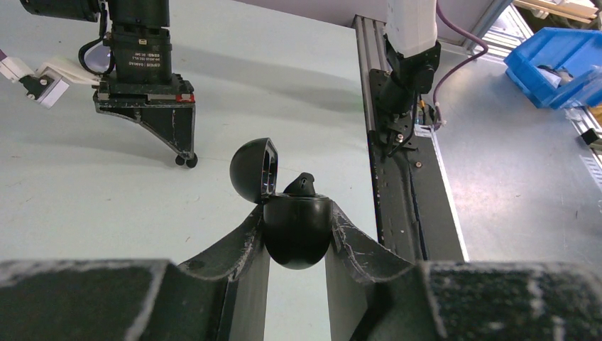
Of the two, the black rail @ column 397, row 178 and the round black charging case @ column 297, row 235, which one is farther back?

the black rail

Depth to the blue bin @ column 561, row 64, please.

about 30.8 in

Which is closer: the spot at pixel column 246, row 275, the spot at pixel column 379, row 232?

the spot at pixel column 246, row 275

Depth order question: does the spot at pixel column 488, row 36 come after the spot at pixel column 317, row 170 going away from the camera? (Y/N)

Y

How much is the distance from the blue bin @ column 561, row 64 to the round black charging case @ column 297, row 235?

about 39.1 in

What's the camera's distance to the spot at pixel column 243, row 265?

about 2.9 in

